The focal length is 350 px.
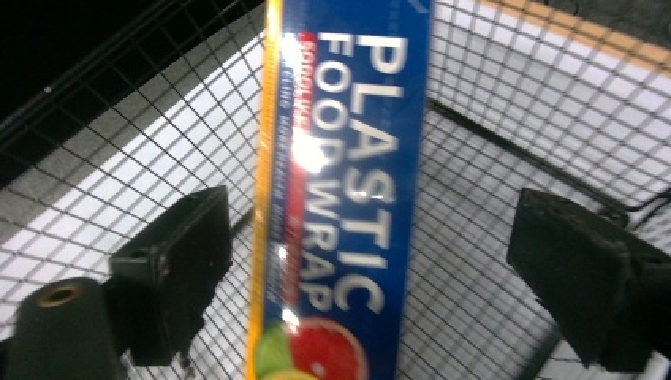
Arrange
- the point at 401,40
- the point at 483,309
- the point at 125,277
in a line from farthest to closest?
the point at 483,309 > the point at 401,40 > the point at 125,277

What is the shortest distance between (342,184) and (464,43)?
0.256 metres

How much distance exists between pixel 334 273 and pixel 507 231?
17.0 centimetres

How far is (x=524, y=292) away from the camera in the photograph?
0.210 m

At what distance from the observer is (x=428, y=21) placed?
0.093 metres

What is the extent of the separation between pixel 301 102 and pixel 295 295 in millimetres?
57

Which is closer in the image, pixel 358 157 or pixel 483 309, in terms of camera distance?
pixel 358 157

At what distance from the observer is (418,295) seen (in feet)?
0.722

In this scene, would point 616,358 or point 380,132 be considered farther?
point 380,132

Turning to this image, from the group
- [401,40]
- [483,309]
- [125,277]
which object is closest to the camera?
[125,277]

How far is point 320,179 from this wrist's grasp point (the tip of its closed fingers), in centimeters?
2.0

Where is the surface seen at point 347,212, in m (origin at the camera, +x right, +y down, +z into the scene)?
(0.004, 0.007, 0.099)

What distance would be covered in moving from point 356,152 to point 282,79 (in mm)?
30

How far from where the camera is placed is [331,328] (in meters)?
0.101

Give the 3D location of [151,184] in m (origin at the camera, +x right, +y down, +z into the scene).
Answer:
(-0.159, -0.004, 0.297)

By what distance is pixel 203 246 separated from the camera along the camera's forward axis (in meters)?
0.076

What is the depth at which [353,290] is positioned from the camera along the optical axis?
0.327 feet

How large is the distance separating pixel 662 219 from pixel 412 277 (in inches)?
6.20

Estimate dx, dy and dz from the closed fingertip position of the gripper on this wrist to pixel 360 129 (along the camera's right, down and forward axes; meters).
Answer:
(-0.002, -0.024, -0.015)

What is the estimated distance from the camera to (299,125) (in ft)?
0.328

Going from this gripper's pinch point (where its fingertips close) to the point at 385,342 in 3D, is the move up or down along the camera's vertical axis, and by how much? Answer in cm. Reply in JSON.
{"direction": "down", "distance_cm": 3.8}

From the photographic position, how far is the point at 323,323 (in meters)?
0.101

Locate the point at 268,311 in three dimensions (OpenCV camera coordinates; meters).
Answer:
(-0.020, 0.037, 0.105)

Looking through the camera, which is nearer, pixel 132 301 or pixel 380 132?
pixel 132 301

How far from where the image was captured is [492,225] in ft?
0.753

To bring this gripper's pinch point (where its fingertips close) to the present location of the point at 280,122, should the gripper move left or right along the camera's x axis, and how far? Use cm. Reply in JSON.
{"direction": "left", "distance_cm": 2.5}

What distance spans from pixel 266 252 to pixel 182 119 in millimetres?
261
